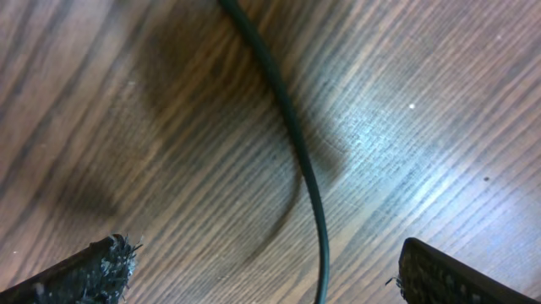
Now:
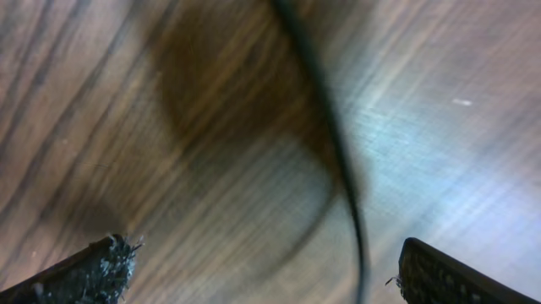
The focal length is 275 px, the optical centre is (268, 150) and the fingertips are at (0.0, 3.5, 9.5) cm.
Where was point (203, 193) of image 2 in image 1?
[177, 190]
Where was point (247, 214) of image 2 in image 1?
[218, 209]
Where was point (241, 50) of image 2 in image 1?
[206, 61]
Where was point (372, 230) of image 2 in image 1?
[335, 223]
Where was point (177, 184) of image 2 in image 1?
[153, 183]
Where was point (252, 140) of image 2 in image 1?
[219, 142]
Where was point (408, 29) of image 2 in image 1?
[355, 42]
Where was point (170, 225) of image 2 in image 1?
[147, 220]
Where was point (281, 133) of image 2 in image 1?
[247, 134]
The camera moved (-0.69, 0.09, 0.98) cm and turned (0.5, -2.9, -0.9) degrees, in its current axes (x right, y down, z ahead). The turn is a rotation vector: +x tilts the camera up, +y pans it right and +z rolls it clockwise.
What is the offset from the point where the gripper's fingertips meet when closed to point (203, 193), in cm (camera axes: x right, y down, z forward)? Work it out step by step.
Match in image 1: (177, 190)
Lens distortion: small
Without the rotation = (177, 190) rotated by (-0.5, 2.9, 0.9) degrees = (191, 191)
Parallax in x = 191 - 203 = -12 px
Pixels from centre = 191 - 268 = -77 px
Depth = (focal length * move right - pixels from centre * move ahead) / parallax = (275 * (-0.69) - (-77) * 0.98) / (-12) = (-189.75 - (-75.46)) / (-12) = -114.29 / (-12) = 9.5 cm
Right of the camera = (x - centre x) * depth / focal length = (203 - 268) * 9.5 / 275 = -2.2 cm
Down from the camera = (y - centre y) * depth / focal length = (193 - 150) * 9.5 / 275 = 1.5 cm
From the fingertips = (right, down, depth) - fingertips = (-2.2, 1.5, 9.5) - (0.0, 3.5, 9.5) = (-2.2, -2.0, 0.0) cm
Between the fingers? maybe
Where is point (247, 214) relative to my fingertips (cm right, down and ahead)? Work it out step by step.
Match in image 1: (218, 209)
Lens distortion: small
Without the rotation = (218, 209) rotated by (-0.5, 2.9, 0.9) degrees = (231, 210)
Parallax in x = 231 - 247 = -16 px
Pixels from centre = 231 - 268 = -37 px
Depth = (focal length * move right - pixels from centre * move ahead) / parallax = (275 * (-0.69) - (-37) * 0.98) / (-16) = (-189.75 - (-36.26)) / (-16) = -153.49 / (-16) = 9.6 cm
Right of the camera = (x - centre x) * depth / focal length = (247 - 268) * 9.6 / 275 = -0.7 cm
Down from the camera = (y - centre y) * depth / focal length = (214 - 150) * 9.6 / 275 = 2.2 cm
From the fingertips = (right, down, depth) - fingertips = (-0.7, 2.2, 9.6) - (0.0, 3.5, 9.5) = (-0.7, -1.3, 0.1) cm
Between the fingers? maybe
